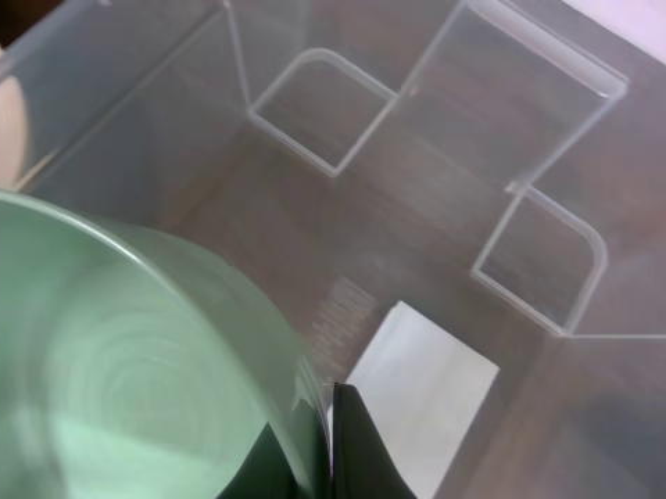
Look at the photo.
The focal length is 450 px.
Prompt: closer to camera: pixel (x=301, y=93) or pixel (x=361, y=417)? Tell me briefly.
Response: Pixel (x=361, y=417), I think.

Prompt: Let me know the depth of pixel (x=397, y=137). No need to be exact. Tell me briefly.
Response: Estimated at 0.31 metres.

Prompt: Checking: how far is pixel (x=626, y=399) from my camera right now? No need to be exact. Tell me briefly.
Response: Its depth is about 0.28 metres.

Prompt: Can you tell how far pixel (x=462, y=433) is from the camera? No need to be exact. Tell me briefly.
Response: 0.26 metres.

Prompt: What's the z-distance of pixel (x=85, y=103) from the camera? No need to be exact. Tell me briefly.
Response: It's about 0.17 metres away.

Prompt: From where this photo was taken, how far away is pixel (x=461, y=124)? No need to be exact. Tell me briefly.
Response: Close to 0.30 metres.

